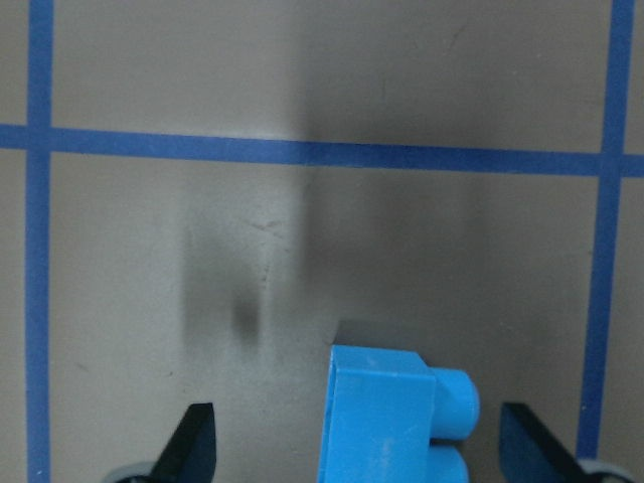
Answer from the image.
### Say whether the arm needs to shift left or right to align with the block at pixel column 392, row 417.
Right

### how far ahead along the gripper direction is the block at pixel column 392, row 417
About 12 mm

